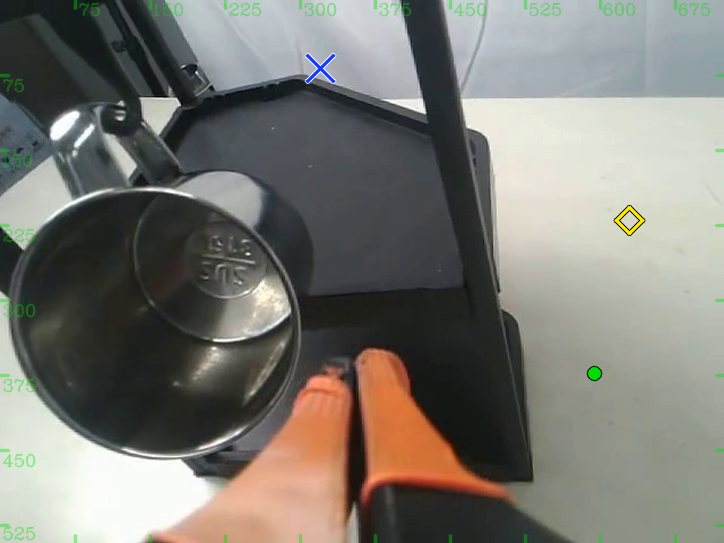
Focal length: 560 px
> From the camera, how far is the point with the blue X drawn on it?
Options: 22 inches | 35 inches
35 inches
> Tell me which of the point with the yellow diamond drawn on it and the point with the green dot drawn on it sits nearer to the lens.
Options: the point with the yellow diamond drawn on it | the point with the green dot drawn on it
the point with the green dot drawn on it
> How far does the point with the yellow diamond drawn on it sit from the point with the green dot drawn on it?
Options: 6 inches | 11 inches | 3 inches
6 inches
